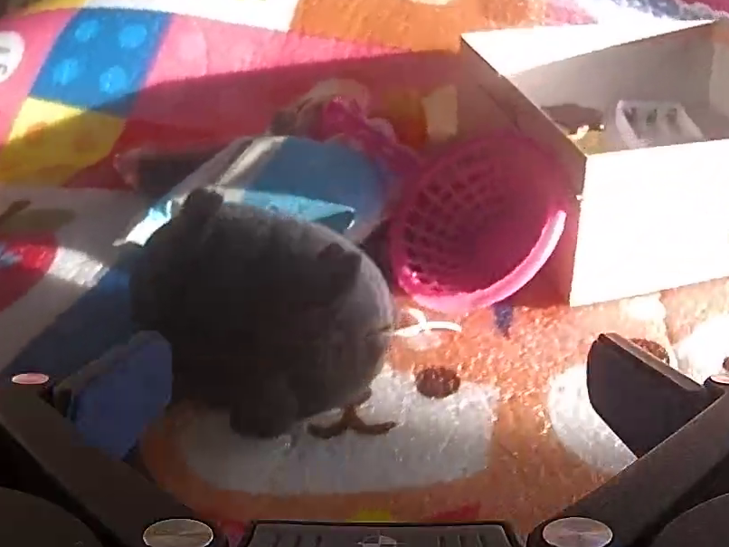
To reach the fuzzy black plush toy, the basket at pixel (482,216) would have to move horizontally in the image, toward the left.
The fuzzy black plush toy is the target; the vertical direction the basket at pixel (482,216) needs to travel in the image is down.
